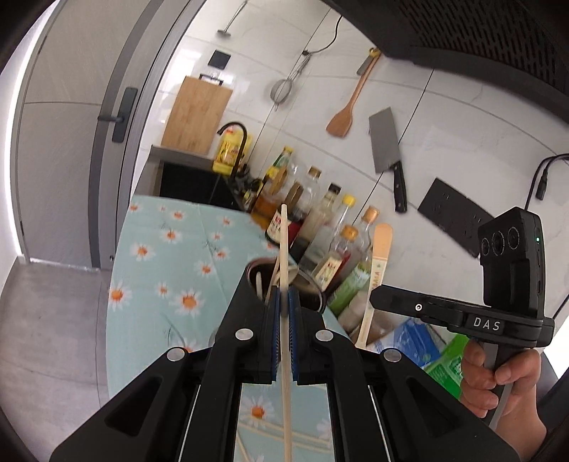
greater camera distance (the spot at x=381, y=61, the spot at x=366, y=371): the spot at x=381, y=61
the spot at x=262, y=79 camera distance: 0.889 meters
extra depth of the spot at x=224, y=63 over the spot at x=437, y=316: 0.646 meters
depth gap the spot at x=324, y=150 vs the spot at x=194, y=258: 0.224 meters
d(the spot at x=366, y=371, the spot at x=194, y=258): 0.452 meters
